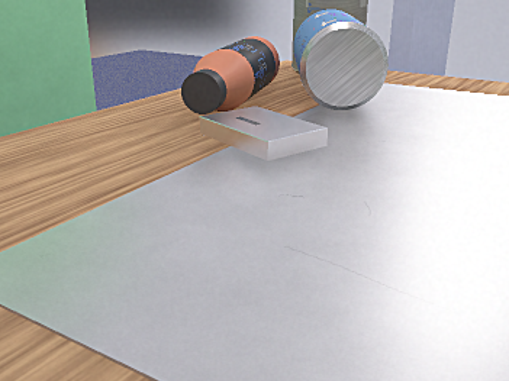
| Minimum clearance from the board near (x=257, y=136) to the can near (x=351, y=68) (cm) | 5.1 |
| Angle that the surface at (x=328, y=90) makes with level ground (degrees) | 90 |
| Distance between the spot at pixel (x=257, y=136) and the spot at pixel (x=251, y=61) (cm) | 12.9 |
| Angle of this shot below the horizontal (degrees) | 22 |
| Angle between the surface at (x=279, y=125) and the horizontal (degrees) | 0 |
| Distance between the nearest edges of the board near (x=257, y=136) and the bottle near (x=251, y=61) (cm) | 1.0 |
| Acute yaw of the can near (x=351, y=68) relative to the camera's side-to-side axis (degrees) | 89 |
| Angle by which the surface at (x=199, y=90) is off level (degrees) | 90 |
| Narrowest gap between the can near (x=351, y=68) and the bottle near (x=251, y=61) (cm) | 1.4 |
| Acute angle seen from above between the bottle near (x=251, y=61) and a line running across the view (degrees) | 74 |
